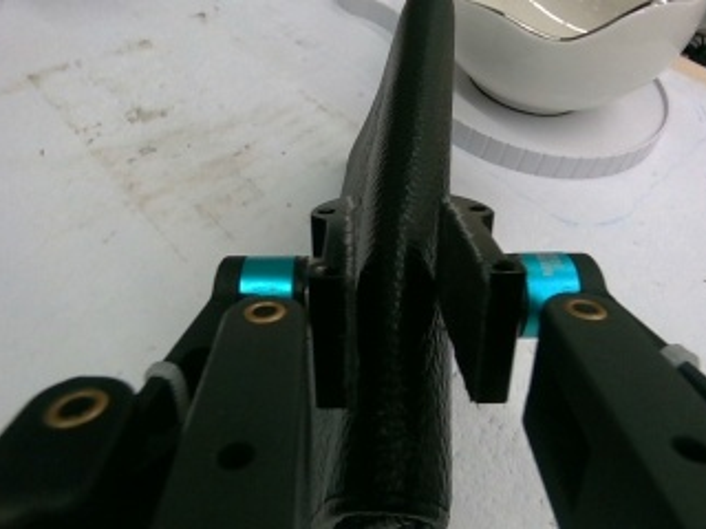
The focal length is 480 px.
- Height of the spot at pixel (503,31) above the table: 6.6 cm
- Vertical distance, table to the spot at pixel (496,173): 0.0 cm
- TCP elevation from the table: 8.0 cm
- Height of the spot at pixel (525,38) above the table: 6.6 cm
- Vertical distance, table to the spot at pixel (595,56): 6.5 cm
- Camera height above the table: 17.3 cm
